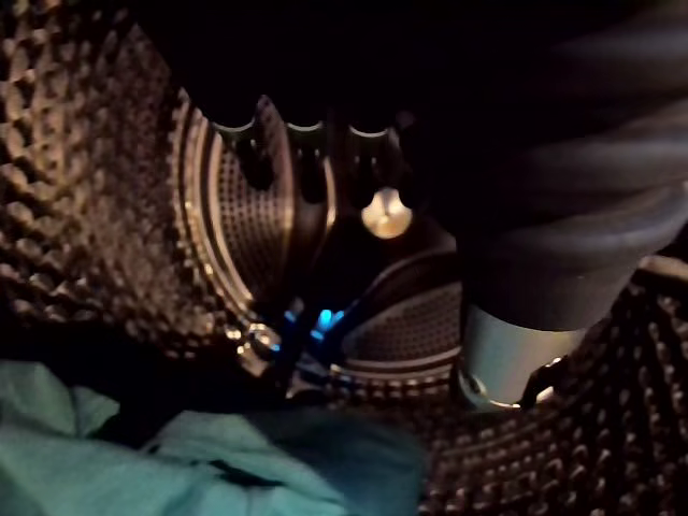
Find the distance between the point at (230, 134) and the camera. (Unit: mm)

Roughly 129 millimeters

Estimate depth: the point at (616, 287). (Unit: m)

Roughly 0.061 meters

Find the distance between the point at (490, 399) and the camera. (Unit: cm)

Roughly 9.4 centimeters

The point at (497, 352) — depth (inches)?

Roughly 3.2 inches

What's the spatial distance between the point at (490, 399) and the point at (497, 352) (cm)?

Roughly 2.2 centimeters

